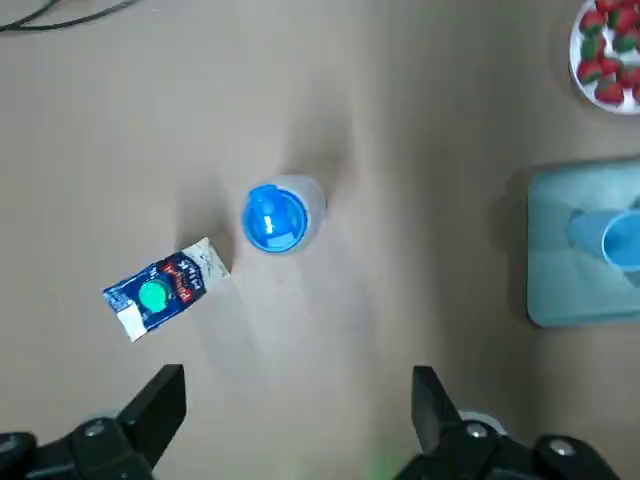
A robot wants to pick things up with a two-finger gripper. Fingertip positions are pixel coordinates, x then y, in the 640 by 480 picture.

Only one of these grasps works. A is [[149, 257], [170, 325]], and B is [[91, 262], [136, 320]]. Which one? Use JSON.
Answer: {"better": "A", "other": "finger_hits_object"}

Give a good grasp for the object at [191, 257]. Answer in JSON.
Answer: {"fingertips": [[128, 268], [174, 324]]}

